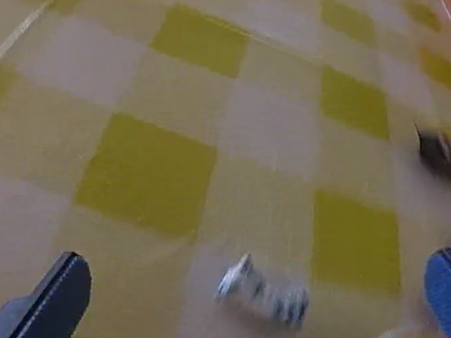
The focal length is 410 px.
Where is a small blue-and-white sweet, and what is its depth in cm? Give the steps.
Location: (260, 295)
Edges: (224, 273), (306, 313)
Size in pixels = sqrt((306 - 224)**2 + (313 - 273)**2) = 91 px
Actual size ~ 3.8 cm
Depth = focal length * actual size / size in pixels = 410 * 3.8 / 91 = 17.1 cm
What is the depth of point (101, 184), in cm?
17.2
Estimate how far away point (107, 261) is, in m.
0.153
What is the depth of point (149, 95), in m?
0.213
